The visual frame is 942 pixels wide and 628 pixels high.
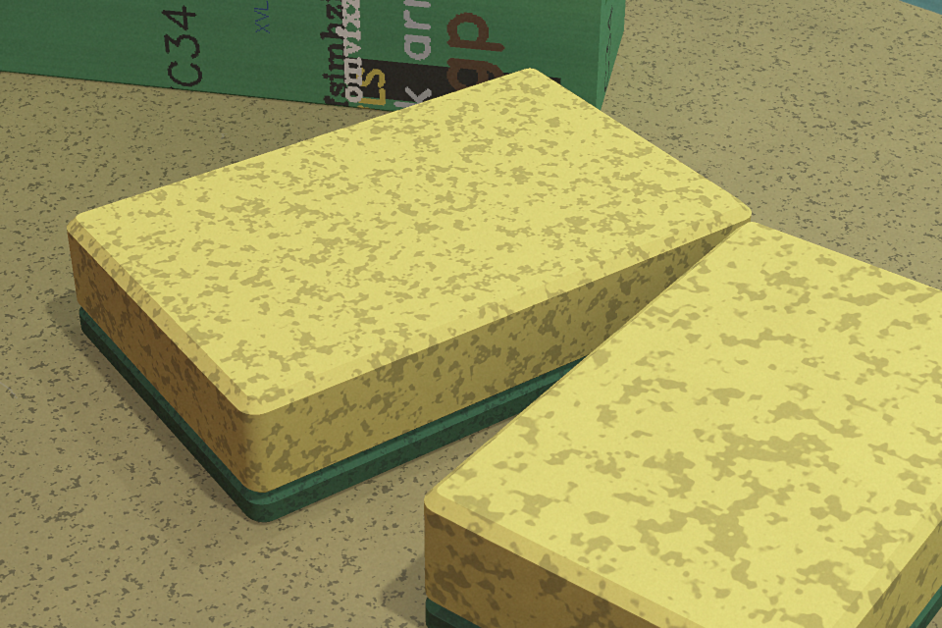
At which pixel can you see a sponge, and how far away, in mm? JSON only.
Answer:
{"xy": [386, 282], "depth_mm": 326}

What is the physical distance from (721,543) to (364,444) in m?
0.08

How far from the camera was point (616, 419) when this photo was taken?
0.29 metres

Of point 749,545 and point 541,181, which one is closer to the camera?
point 749,545

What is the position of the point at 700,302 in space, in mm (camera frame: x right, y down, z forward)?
(41, -2, 317)

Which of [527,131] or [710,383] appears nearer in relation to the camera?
[710,383]

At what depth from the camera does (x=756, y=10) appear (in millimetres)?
482

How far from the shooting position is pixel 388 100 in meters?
0.43

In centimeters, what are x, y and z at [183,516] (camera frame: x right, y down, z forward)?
(-5.0, 3.6, 31.3)

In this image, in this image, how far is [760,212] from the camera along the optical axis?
0.40 m

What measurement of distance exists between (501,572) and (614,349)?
52mm

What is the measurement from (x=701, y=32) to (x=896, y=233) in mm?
103

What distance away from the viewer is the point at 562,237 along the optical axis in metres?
0.34

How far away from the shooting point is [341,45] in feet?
1.40

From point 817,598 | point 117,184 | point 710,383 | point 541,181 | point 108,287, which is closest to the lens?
point 817,598

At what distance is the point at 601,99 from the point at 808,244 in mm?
113

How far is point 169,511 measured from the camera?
0.31 meters

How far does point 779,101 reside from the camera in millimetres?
440
